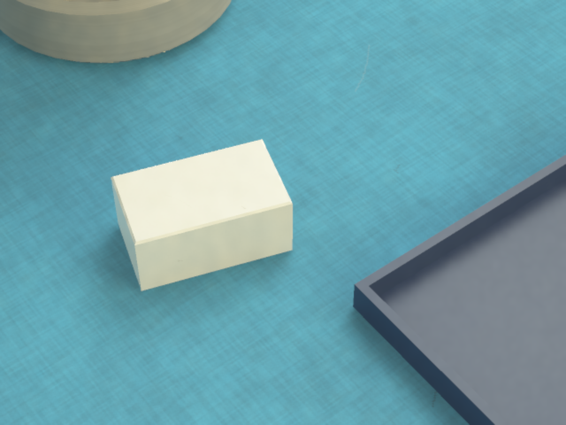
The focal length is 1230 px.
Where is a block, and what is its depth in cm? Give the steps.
Position in the image: (202, 213)
Endpoints: (122, 235), (286, 191)
Size in pixels = √((286 − 122)² + (235 − 191)²) = 170 px
Physical size ≈ 6.5 cm
Depth = focal length × physical size / size in pixels = 1230 × 6.5 / 170 = 47.0 cm
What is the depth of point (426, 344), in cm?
43.7
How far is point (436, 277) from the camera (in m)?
0.471
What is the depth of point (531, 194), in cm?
49.3
